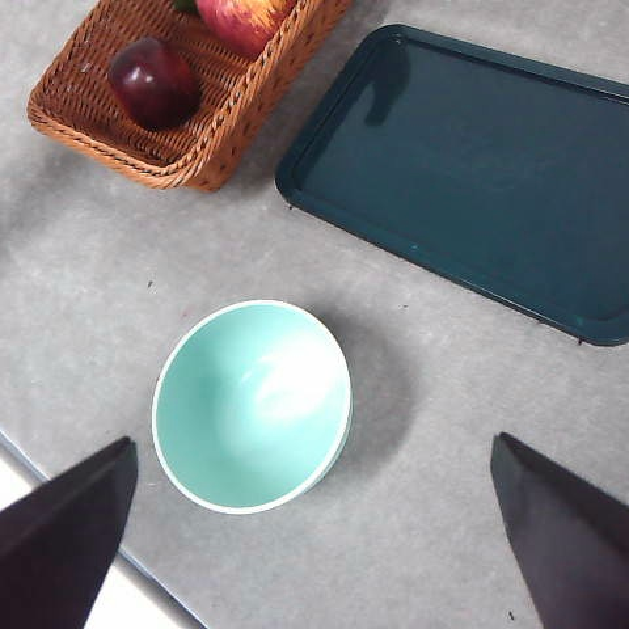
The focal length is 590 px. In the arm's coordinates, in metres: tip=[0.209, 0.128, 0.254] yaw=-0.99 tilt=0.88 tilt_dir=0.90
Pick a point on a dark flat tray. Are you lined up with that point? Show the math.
Dark flat tray: at (501, 177)
Going straight down, the gripper lands at: (463, 544)
Gap right in the image ≈ 0.048 m
Gap up in the image ≈ 0.221 m
Image right, in the arm's axes = (cos(yaw), sin(yaw)) = (cos(-0.99), sin(-0.99)) = (0.549, -0.836)
Image up, in the arm's axes = (-sin(yaw), cos(yaw)) = (0.836, 0.549)
Move = gap right × image right + gap up × image up = 0.048 × (0.549, -0.836) + 0.221 × (0.836, 0.549) = (0.211, 0.081) m
Goal = tip + move = (0.209, 0.128) + (0.211, 0.081) = (0.420, 0.209) m
Distance to move = √(0.211² + 0.081²) = 0.226 m
Lined up (within 0.02 m)? 0.226 ≥ 0.02, so no
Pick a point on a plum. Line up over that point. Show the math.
Plum: at (153, 79)
Going straight down, the gripper lands at: (463, 544)
Gap right in the image ≈ -0.187 m
Gap up in the image ≈ 0.325 m
Image right, in the arm's axes = (cos(yaw), sin(yaw)) = (cos(-0.99), sin(-0.99)) = (0.549, -0.836)
Image up, in the arm's axes = (-sin(yaw), cos(yaw)) = (0.836, 0.549)
Move = gap right × image right + gap up × image up = -0.187 × (0.549, -0.836) + 0.325 × (0.836, 0.549) = (0.169, 0.335) m
Goal = tip + move = (0.209, 0.128) + (0.169, 0.335) = (0.378, 0.463) m
Distance to move = √(0.169² + 0.335²) = 0.375 m
Lined up to begin with (within 0.02 m)? 0.375 ≥ 0.02, so no
